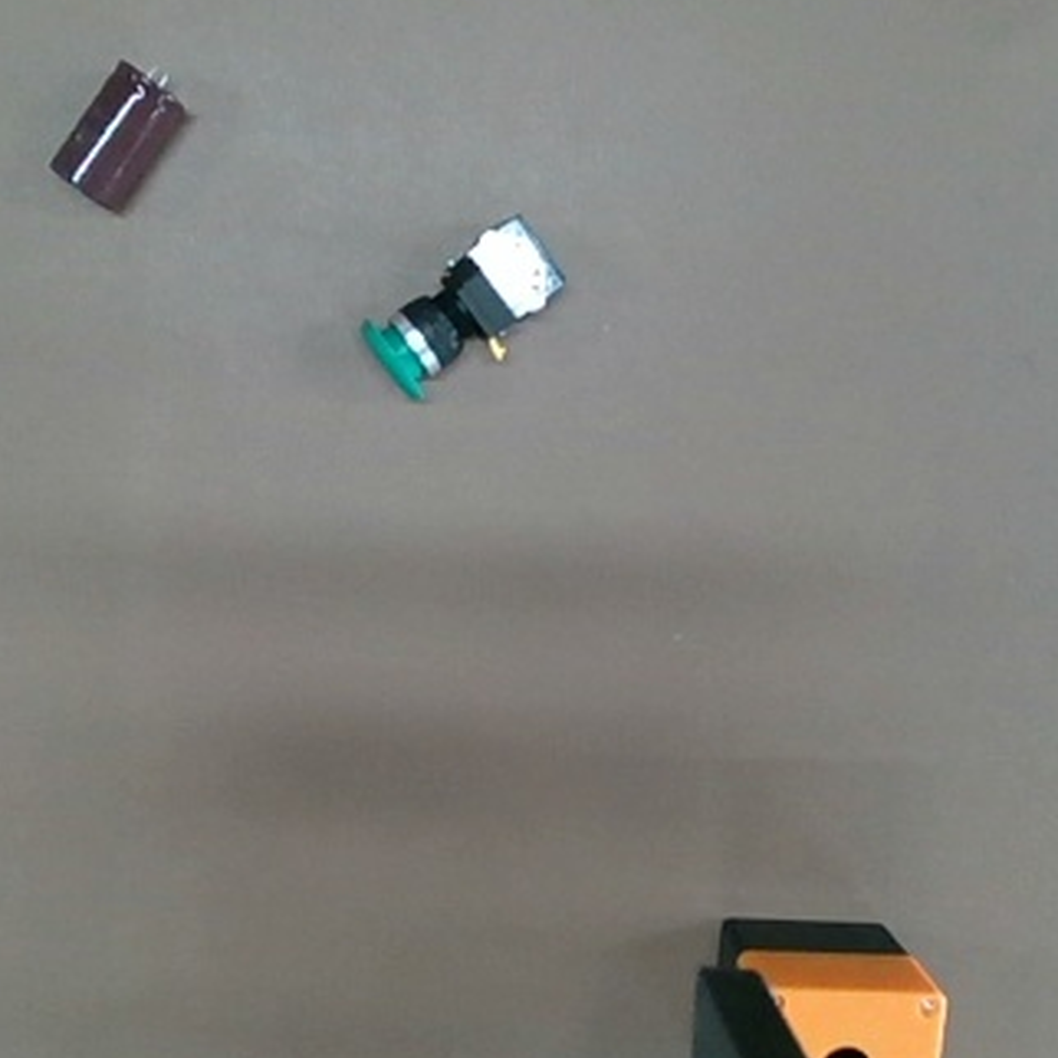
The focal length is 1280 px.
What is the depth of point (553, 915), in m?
0.56
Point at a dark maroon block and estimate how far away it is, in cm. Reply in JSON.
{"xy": [116, 136], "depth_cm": 49.3}
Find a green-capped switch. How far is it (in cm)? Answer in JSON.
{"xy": [461, 310], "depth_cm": 50.2}
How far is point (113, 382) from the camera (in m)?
0.53
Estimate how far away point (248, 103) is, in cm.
51.1
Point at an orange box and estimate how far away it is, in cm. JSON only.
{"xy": [842, 1030], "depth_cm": 51.0}
